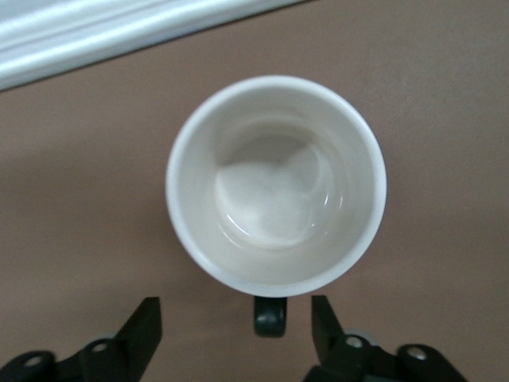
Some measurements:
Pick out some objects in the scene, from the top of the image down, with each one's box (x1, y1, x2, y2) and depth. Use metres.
- white metal rail: [0, 0, 305, 90], 0.218 m
- white mug: [165, 76, 387, 298], 0.204 m

